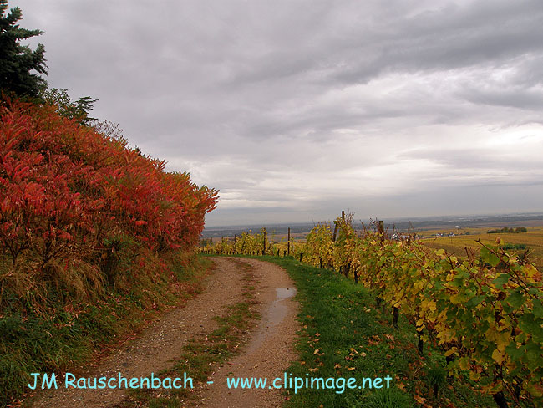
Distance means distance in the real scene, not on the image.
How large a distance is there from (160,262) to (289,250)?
22.0m

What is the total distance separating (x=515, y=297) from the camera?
2232 millimetres

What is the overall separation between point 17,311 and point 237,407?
354 cm

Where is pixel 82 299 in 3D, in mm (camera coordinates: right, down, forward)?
(-3464, 1751, 5488)

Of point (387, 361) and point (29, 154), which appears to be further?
point (29, 154)

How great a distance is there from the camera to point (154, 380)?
419 cm

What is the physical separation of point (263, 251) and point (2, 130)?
84.5ft

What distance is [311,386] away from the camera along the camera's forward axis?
4074 millimetres

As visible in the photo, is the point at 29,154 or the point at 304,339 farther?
the point at 29,154

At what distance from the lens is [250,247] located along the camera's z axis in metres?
31.9

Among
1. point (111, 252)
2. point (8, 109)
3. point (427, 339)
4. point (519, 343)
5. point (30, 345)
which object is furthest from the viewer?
point (8, 109)

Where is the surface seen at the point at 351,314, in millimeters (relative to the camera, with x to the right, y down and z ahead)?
(1879, 2608, 7062)

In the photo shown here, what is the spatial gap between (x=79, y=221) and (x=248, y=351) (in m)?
3.79

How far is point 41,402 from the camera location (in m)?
3.62

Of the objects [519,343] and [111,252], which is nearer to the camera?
[519,343]

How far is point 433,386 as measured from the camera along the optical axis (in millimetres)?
4238

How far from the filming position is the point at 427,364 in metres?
4.74

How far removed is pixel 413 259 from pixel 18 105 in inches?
422

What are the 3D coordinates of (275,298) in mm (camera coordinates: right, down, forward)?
(118, 2959, 9438)

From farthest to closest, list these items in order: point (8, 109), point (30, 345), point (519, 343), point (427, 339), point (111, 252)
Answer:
1. point (8, 109)
2. point (111, 252)
3. point (427, 339)
4. point (30, 345)
5. point (519, 343)

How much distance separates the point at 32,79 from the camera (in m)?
9.38

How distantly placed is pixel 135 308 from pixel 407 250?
5813mm

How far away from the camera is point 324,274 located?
1234 cm
